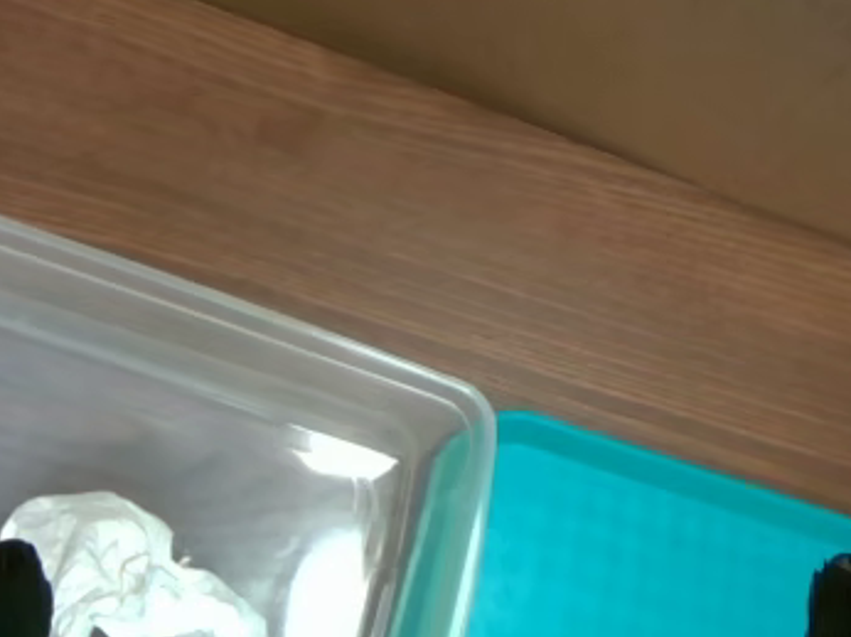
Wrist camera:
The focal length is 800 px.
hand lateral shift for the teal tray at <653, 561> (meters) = 0.118 right
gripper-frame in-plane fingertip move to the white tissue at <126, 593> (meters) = 0.120 left, then 0.168 down
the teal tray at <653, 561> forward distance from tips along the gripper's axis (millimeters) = 252
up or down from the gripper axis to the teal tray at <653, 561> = down
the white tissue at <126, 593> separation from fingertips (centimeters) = 26.1
